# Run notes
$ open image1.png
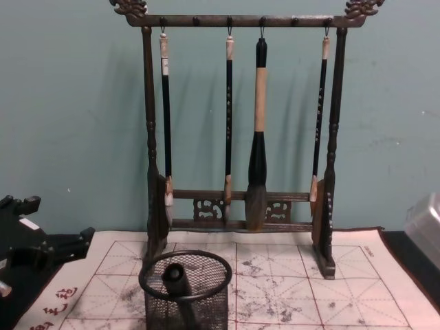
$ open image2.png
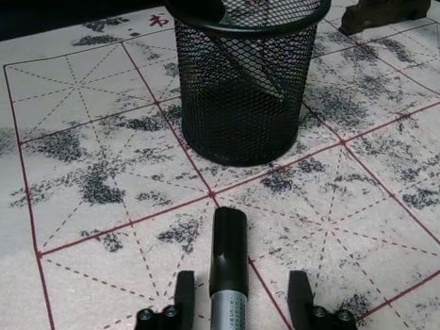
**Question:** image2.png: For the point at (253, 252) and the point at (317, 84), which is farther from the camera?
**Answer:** The point at (317, 84).

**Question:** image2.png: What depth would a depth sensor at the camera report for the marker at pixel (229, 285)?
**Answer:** 6.7 inches.

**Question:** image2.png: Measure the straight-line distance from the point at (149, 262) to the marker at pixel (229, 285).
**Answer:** 1.9 inches.

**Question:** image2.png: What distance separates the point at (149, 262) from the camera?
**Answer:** 7.7 inches.

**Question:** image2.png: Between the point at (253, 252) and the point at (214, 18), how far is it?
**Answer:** 5.0 inches.

